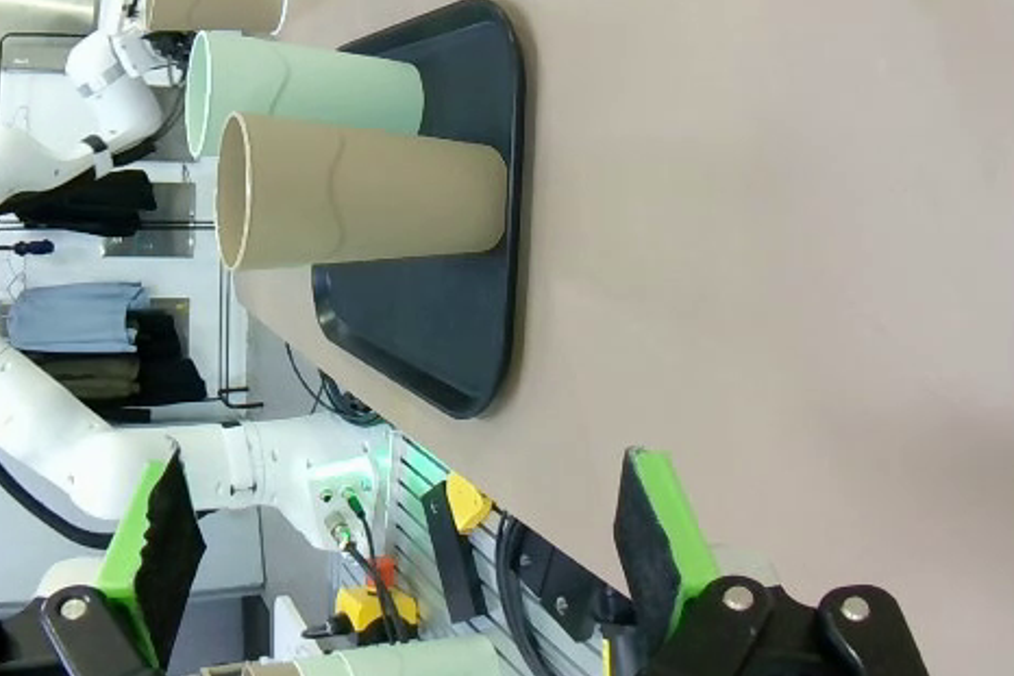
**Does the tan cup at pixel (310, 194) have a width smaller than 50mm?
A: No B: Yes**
A

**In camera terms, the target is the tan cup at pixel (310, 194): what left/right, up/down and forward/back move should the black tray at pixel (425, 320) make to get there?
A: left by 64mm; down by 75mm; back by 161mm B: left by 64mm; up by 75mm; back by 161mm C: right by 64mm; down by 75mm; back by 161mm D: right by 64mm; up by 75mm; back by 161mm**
B

